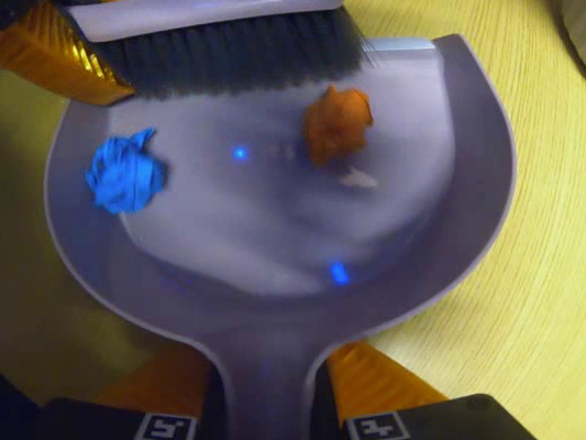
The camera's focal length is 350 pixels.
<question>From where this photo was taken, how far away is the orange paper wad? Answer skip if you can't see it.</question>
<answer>The photo places the orange paper wad at a depth of 15.0 cm.</answer>
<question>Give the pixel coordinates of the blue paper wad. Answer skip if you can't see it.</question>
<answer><124, 172></answer>
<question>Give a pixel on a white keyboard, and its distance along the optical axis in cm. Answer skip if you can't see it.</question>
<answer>skip</answer>
